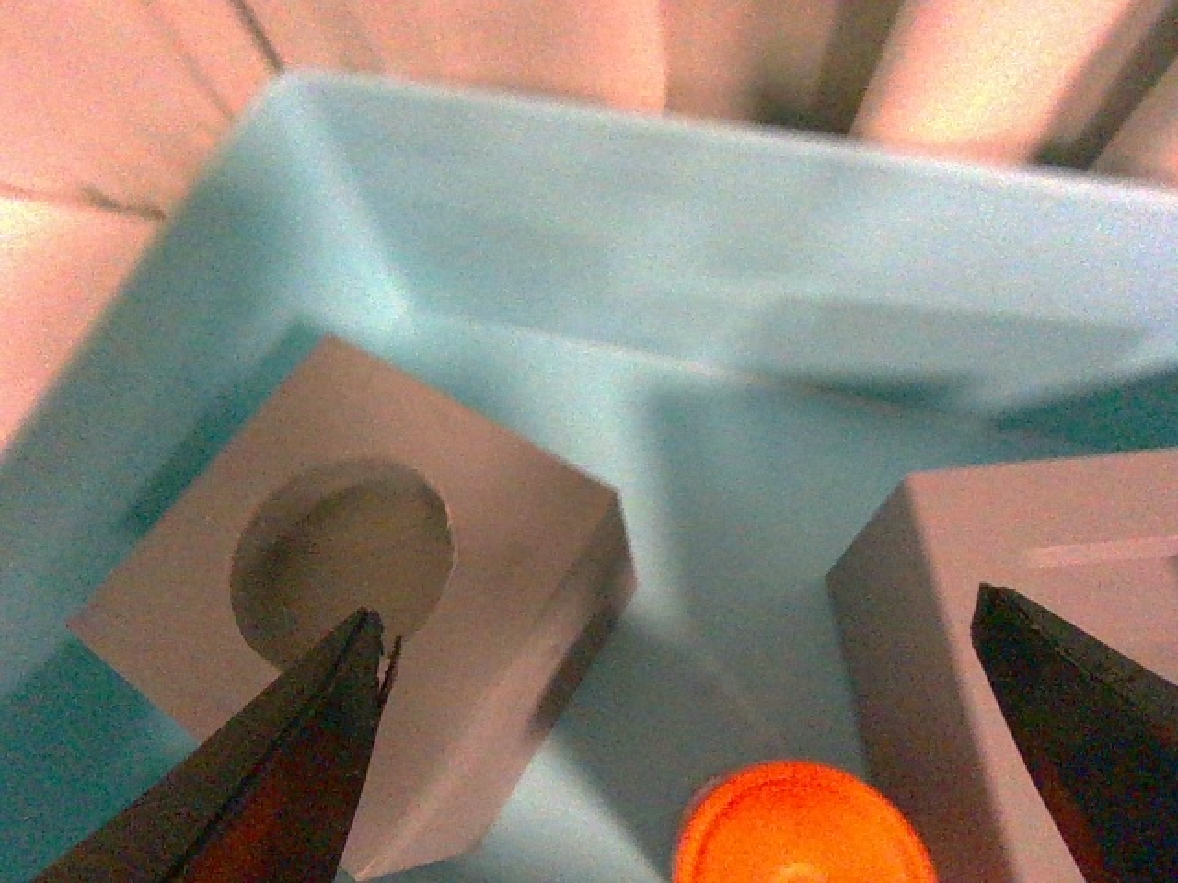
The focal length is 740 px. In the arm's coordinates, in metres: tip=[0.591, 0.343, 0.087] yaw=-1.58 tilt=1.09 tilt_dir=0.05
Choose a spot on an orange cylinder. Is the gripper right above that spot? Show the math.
Orange cylinder: at (803, 832)
Going straight down, the gripper lands at: (659, 777)
Error right in the image ≈ 0.028 m
Error up in the image ≈ -0.022 m
Image right, in the arm's axes = (cos(yaw), sin(yaw)) = (cos(-1.58), sin(-1.58)) = (-0.009, -1.000)
Image up, in the arm's axes = (-sin(yaw), cos(yaw)) = (1.000, -0.009)
Move = error right × image right + error up × image up = 0.028 × (-0.009, -1.000) + (-0.022) × (1.000, -0.009) = (-0.022, -0.028) m
Target = tip + move = (0.591, 0.343) + (-0.022, -0.028) = (0.569, 0.315) m
Length of the move = √((-0.022)² + (-0.028)²) = 0.036 m
Lined up (within 0.02 m)? 0.036 ≥ 0.02, so no
